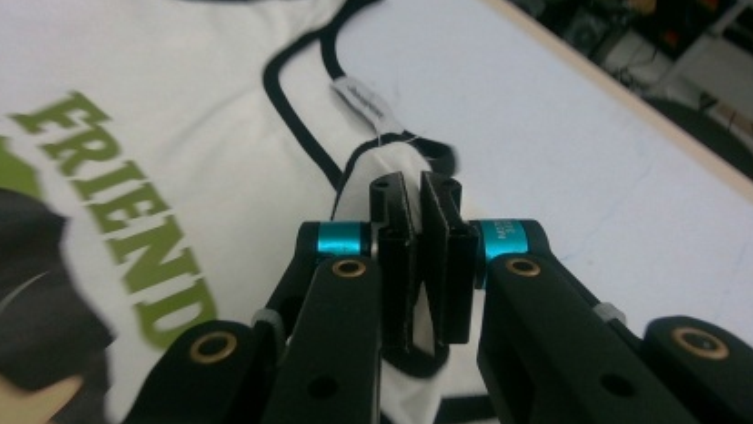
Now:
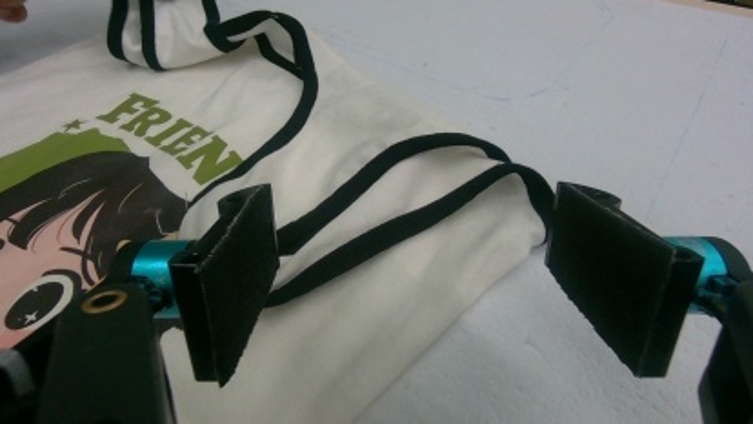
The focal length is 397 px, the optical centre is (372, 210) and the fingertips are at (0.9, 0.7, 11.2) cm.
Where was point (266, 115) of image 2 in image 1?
[246, 196]
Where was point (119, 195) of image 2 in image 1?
[8, 282]
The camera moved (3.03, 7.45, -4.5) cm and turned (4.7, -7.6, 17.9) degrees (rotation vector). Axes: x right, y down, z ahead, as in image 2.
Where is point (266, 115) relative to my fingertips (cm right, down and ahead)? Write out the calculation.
In image 1: (246, 196)
Lens distortion: small
Corrected for the turn = (246, 196) rotated by (-4.7, 7.6, -17.9) degrees = (307, 258)
Shift in y = 258 - 115 = 143 px
Pixels from centre = 258 - 210 = 48 px
Depth = (focal length · move down - pixels from centre · move ahead) / shift = (397 · 7.45 - 48 · (-4.5)) / 143 = (2957.65 - (-216)) / 143 = 3173.65 / 143 = 22.2 cm
Right of the camera = (x - centre x) · depth / focal length = (266 - 372) · 22.2 / 397 = -5.9 cm
Down from the camera = (y - centre y) · depth / focal length = (115 - 210) · 22.2 / 397 = -5.3 cm
From the fingertips = (right, down, depth) - fingertips = (-5.9, -5.3, 22.2) - (0.9, 0.7, 11.2) = (-6.8, -6.0, 11.0) cm
Between the fingers? no
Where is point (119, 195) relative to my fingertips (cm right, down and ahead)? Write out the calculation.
In image 1: (8, 282)
Lens distortion: small
Corrected for the turn = (8, 282) rotated by (-4.7, 7.6, -17.9) degrees = (126, 401)
Shift in y = 401 - 195 = 206 px
Pixels from centre = 401 - 210 = 191 px
Depth = (focal length · move down - pixels from centre · move ahead) / shift = (397 · 7.45 - 191 · (-4.5)) / 206 = (2957.65 - (-859.5)) / 206 = 3817.15 / 206 = 18.5 cm
Right of the camera = (x - centre x) · depth / focal length = (119 - 372) · 18.5 / 397 = -11.8 cm
Down from the camera = (y - centre y) · depth / focal length = (195 - 210) · 18.5 / 397 = -0.7 cm
From the fingertips = (right, down, depth) - fingertips = (-11.8, -0.7, 18.5) - (0.9, 0.7, 11.2) = (-12.7, -1.4, 7.3) cm
Between the fingers? no
